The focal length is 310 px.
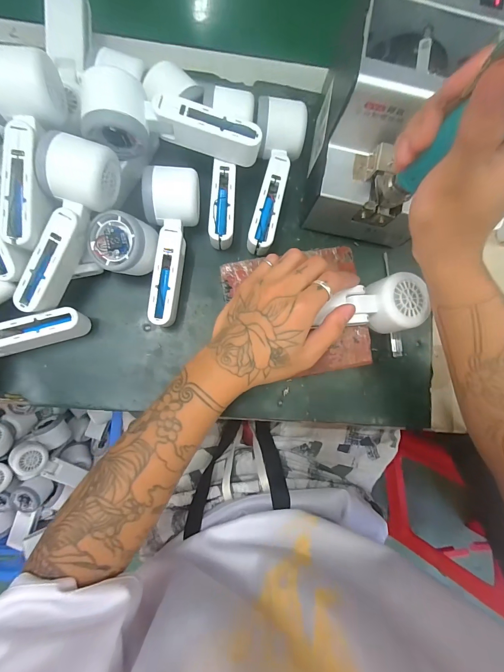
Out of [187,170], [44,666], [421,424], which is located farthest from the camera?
[421,424]

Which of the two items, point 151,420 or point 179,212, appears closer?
point 151,420

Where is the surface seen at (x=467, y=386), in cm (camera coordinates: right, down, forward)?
(19.3, 4.5, 28.3)

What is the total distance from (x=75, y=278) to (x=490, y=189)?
363 millimetres

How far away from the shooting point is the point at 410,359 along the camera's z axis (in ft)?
1.244

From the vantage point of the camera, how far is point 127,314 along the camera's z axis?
35.5 centimetres

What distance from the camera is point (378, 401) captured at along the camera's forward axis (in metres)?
0.372

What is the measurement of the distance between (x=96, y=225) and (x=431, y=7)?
34.6 centimetres

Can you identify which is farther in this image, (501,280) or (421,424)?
(501,280)

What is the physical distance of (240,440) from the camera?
1.815 ft

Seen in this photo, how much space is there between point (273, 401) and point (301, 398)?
0.032 m

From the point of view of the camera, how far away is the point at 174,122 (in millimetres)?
298

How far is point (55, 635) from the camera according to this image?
0.682ft

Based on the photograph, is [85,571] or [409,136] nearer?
[409,136]

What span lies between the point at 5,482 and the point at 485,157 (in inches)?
33.25

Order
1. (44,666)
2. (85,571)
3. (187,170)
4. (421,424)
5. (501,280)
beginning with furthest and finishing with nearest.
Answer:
(501,280) > (421,424) > (187,170) > (85,571) > (44,666)

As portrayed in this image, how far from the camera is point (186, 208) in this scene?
32.4 cm

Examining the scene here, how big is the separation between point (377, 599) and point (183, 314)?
319mm

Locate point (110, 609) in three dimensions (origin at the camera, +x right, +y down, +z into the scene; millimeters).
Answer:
(-105, 202, 232)

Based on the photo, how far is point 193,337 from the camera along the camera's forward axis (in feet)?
1.181

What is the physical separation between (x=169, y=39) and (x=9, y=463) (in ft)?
3.707

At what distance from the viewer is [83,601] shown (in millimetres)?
232

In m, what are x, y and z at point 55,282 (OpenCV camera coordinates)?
(-0.186, -0.051, 0.299)
